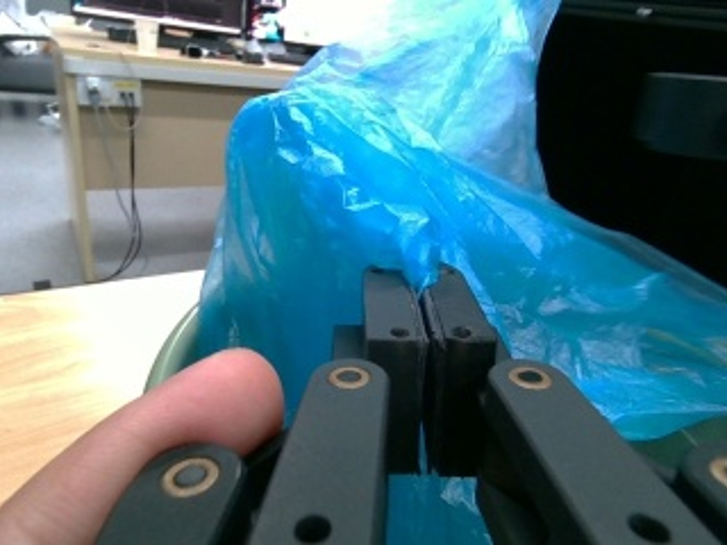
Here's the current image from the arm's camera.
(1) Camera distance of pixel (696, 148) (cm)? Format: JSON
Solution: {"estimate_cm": 17.5}
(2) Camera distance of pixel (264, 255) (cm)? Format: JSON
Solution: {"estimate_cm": 13.9}
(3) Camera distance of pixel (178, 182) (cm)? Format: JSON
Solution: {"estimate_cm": 161.6}
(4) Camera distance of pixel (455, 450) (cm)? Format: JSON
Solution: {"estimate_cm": 8.3}
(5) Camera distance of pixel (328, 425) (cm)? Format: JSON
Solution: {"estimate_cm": 6.1}
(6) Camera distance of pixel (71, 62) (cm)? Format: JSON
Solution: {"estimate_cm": 133.2}
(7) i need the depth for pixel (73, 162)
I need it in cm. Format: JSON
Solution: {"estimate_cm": 148.0}
